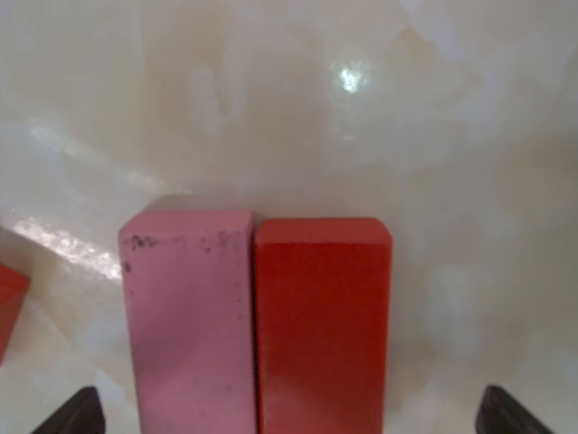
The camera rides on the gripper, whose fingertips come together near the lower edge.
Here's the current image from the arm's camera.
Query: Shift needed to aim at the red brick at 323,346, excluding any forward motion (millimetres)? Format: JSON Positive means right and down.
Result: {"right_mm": 7, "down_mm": -18}
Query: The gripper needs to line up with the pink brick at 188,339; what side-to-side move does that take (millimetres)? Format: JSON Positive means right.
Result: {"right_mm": -24}
